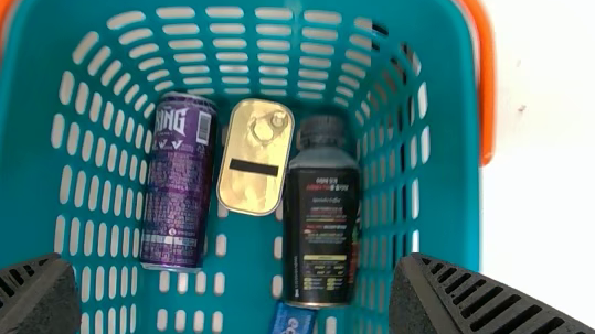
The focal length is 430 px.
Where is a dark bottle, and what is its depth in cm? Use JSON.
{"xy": [320, 218], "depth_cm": 35.6}
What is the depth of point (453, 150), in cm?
23.5
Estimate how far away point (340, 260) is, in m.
0.35
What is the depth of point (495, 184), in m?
0.29
